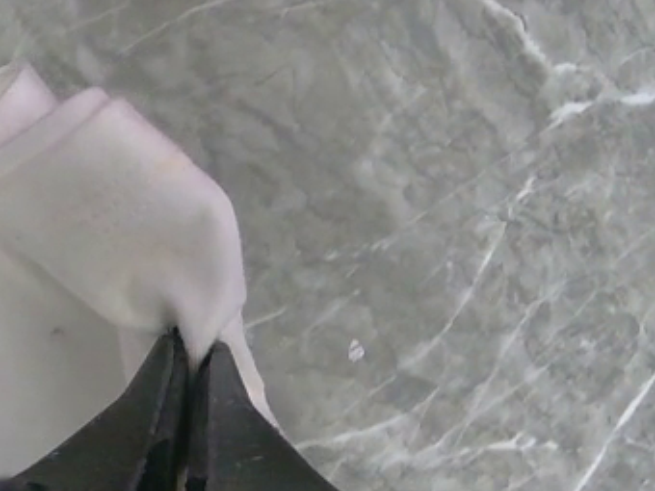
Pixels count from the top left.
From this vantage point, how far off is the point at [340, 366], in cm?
25.1
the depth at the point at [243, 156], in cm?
21.5
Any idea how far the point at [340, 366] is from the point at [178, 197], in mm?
117
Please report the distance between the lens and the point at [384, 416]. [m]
0.267
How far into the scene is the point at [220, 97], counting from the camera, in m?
0.208
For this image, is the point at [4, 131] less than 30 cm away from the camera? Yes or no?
Yes
